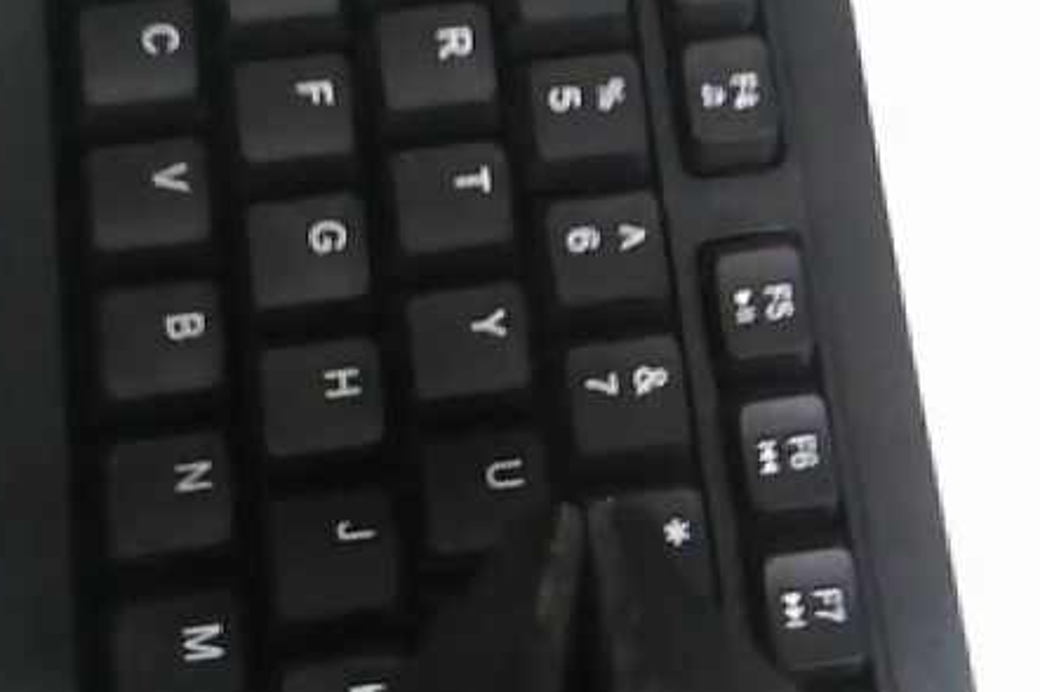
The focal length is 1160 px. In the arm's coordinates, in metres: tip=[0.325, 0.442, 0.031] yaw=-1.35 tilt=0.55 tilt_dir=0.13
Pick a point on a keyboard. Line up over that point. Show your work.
Keyboard: pixel (389, 187)
Spot straight below the gripper: (565, 631)
Gap right in the image ≈ -0.024 m
Gap up in the image ≈ 0.056 m
Image right, in the arm's axes = (cos(yaw), sin(yaw)) = (cos(-1.35), sin(-1.35)) = (0.219, -0.976)
Image up, in the arm's axes = (-sin(yaw), cos(yaw)) = (0.976, 0.219)
Move = gap right * image right + gap up * image up = -0.024 * (0.219, -0.976) + 0.056 * (0.976, 0.219) = (0.049, 0.036) m
Goal = tip + move = (0.325, 0.442) + (0.049, 0.036) = (0.374, 0.478) m
Length of the move = sqrt(0.049^2 + 0.036^2) = 0.061 m
Already lined up (within 0.02 m)? 0.061 >= 0.02, so no
